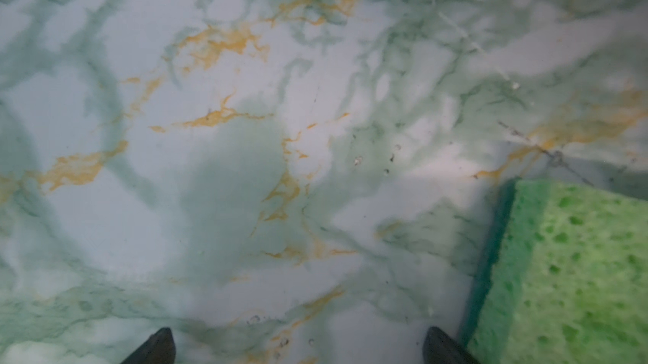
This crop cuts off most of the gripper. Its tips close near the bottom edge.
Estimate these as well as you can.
[request] If the end effector wanted to touch the green sponge at x=560, y=340, how should it shift along each of its own axes? Measure in centimeters. A rough figure will do.
[reply] Right 8 centimeters, then up 2 centimeters, then back 1 centimeter.
